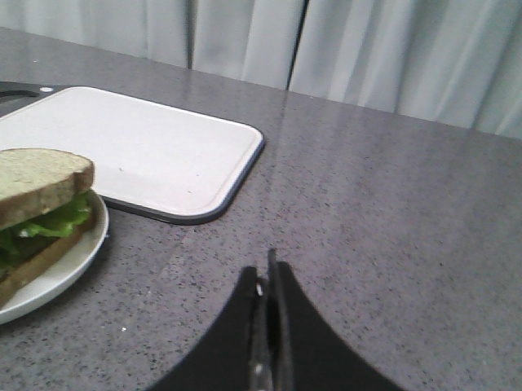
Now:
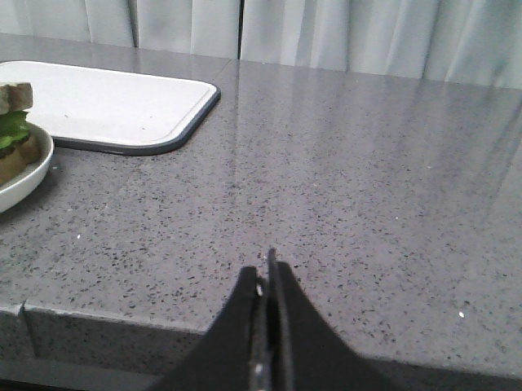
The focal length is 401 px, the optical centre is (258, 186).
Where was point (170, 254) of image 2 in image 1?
hidden
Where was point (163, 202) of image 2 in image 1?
[200, 290]
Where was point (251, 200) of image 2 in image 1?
hidden
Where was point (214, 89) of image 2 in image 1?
[260, 137]
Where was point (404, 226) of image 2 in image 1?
[428, 346]
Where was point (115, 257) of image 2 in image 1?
[153, 358]
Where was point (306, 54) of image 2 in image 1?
[355, 92]
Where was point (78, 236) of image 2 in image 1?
[123, 329]
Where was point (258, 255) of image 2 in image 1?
hidden
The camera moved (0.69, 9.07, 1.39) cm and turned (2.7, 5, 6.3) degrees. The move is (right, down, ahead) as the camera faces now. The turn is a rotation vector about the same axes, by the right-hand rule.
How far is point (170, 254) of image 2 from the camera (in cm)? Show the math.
In image 1: hidden, so can't triangulate
Depth by eye ~ 24.1 cm
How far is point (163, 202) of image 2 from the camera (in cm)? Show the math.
In image 1: (200, 290)
Lens distortion: small
Without the rotation = (200, 290) rotated by (-2.7, -5, -6.3) degrees = (176, 320)
Disparity in y = 320 - 202 = 118 px
Pixels from centre = 320 - 186 = 134 px
Depth = (focal length * move down - pixels from centre * move ahead) / disparity = (401 * 9.07 - 134 * 1.39) / 118 = (3637.07 - 186.26) / 118 = 3450.81 / 118 = 29.2 cm
